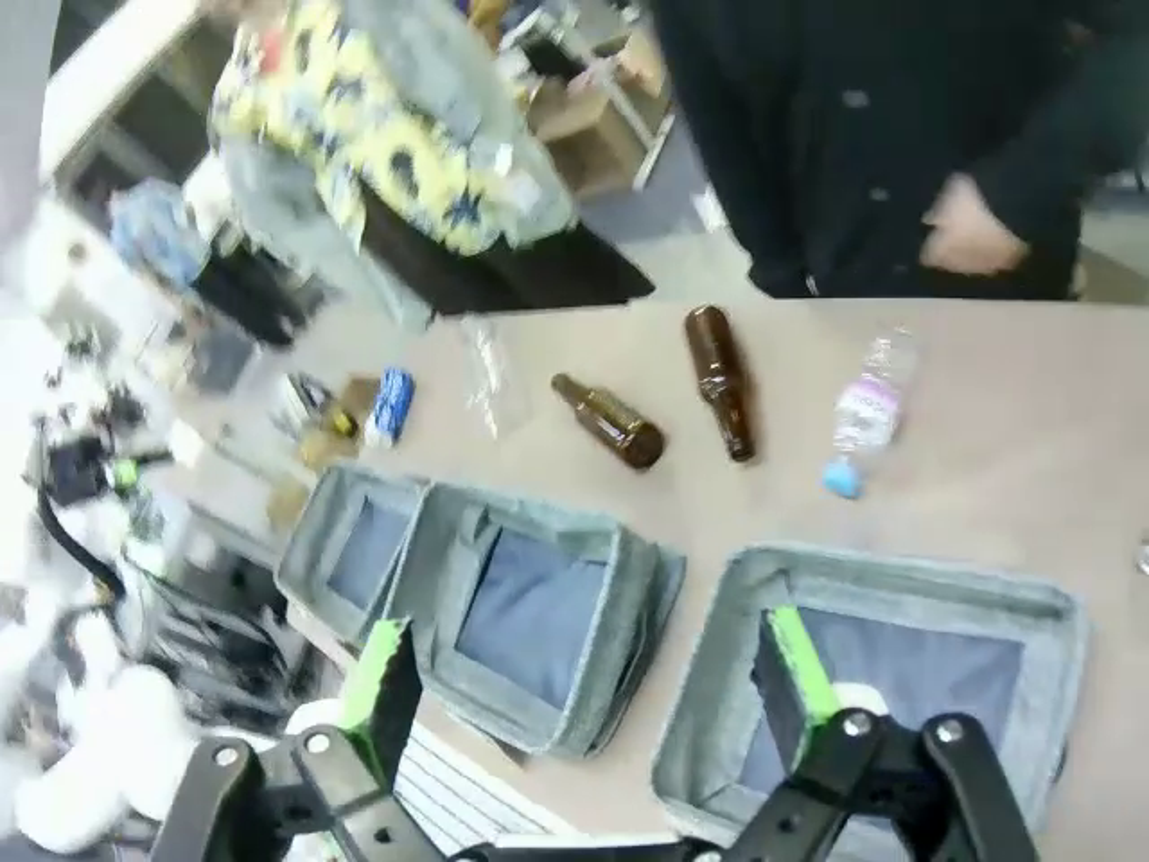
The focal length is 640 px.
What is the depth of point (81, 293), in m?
4.210
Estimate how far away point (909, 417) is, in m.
0.539
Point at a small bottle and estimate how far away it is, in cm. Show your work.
Pixel: (616, 426)
Opposite edges: (593, 434), (620, 400)
Apparent size = sqrt((620 - 593)^2 + (434 - 400)^2) = 43 px
True size: about 4.8 cm
Depth = focal length * true size / apparent size = 640 * 4.8 / 43 = 71.4 cm
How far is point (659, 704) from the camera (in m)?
0.555
